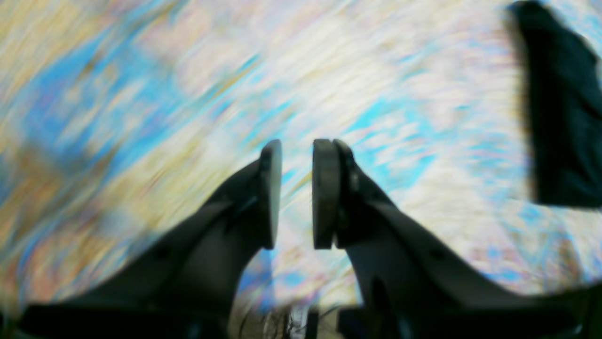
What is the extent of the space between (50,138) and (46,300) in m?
0.106

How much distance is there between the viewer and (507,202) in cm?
29.4

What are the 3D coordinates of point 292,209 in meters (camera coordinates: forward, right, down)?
(0.216, -0.011, 0.032)

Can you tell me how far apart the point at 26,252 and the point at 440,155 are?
1.139 feet

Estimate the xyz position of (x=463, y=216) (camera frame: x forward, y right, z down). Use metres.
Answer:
(0.271, 0.168, 0.048)

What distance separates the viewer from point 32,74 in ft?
0.564

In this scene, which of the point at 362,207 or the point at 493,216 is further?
the point at 493,216

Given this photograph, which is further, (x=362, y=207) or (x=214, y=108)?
(x=214, y=108)

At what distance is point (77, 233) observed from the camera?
0.170 m

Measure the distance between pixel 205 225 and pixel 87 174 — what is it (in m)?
0.161

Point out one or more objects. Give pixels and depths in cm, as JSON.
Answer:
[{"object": "t-shirt", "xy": [561, 118], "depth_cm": 31.6}]

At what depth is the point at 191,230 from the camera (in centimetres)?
7.0

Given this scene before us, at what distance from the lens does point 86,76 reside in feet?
0.595

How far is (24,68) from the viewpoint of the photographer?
0.562 feet

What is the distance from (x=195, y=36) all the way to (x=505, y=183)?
1.166 ft

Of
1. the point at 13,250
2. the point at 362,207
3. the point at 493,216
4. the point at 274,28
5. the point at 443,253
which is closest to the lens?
the point at 443,253

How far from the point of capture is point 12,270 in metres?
0.158

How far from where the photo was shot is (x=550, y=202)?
31.6 cm
